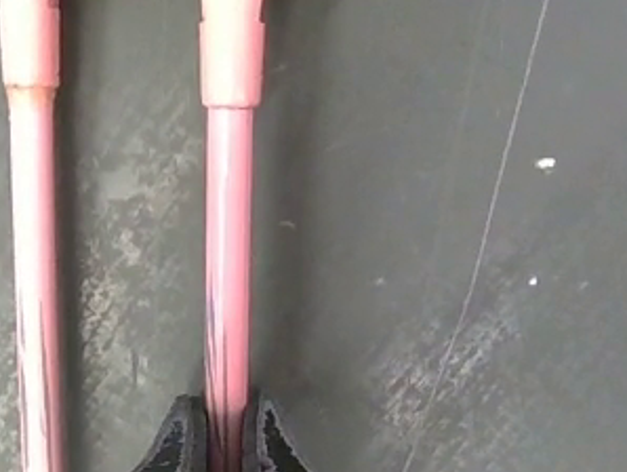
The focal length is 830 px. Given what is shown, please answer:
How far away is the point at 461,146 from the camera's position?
0.470ft

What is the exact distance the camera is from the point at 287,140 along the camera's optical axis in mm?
142

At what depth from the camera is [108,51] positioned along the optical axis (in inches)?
5.41

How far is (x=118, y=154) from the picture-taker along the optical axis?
14.0 centimetres

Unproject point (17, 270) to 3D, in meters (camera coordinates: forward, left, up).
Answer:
(0.136, 0.050, -0.006)

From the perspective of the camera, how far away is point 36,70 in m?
0.13

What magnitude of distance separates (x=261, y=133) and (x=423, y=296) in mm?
40

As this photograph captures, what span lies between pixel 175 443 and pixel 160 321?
3.6cm

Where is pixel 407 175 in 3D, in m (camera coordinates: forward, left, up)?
(0.144, -0.016, 0.010)

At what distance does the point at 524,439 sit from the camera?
6.01 inches

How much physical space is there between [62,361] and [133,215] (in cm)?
2.9

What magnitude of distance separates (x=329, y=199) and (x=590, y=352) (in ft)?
0.18

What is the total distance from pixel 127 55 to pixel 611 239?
0.09 metres

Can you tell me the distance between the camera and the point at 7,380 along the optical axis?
5.75 inches

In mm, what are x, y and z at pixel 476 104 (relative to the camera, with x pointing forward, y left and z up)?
(142, -27, 22)

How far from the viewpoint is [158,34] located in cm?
13.7

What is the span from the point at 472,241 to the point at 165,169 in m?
0.05

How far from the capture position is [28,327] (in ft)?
0.45
